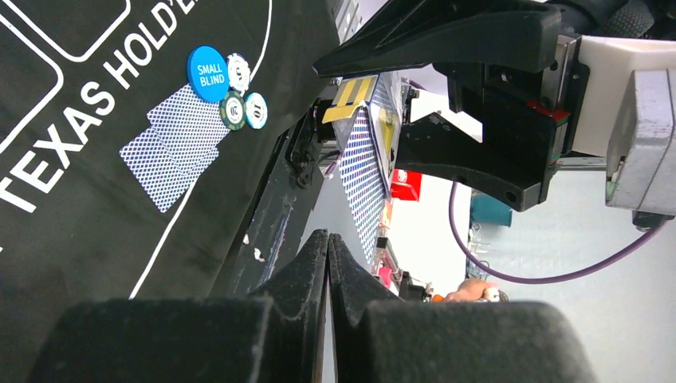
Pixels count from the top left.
depth reading for the spot at x=380, y=306 (centimetres): 3.3
distance camera to the spot at x=647, y=195 (centimetres): 12.6
real distance the spot at x=380, y=306 to the spot at x=285, y=159 (centimetres): 44.4
the spot at x=508, y=98 distance from viewpoint (centimetres): 18.4
closer: the spot at x=220, y=76 or the spot at x=381, y=114: spot at x=381, y=114
camera depth of the spot at x=285, y=159 (centimetres): 46.8
